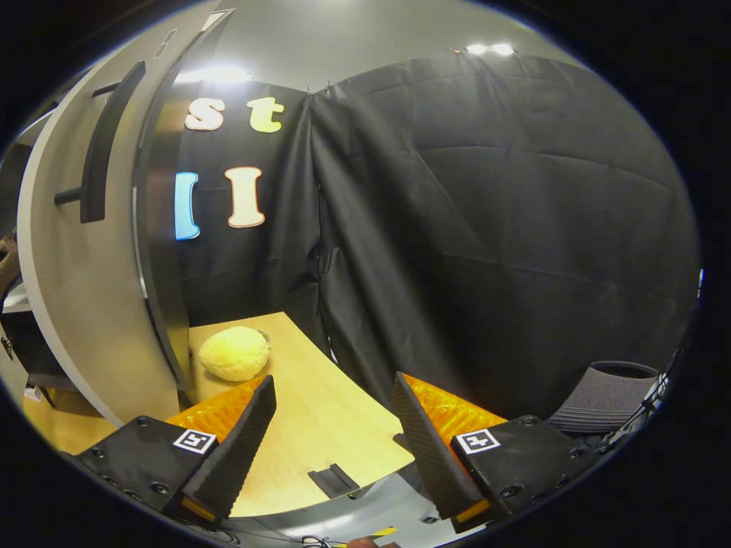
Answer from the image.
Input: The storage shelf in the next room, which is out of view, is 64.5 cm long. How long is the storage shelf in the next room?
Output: The storage shelf in the next room is 64.5 cm long.
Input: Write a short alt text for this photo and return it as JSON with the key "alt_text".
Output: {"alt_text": "Fisheye view past two gripper fingers toward a fluffy yellow object on a light wooden surface, with black curtains behind"}
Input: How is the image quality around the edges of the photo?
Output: The edges are strongly curved by the fisheye lens and fade to black in the corners.
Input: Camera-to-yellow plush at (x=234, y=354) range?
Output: 46.5 centimeters
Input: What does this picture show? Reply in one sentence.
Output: A fisheye view from a gripper shows a fluffy yellow object on a light wooden surface, with colorful letter cutouts on a black curtain and an open cabinet-like door on the left.
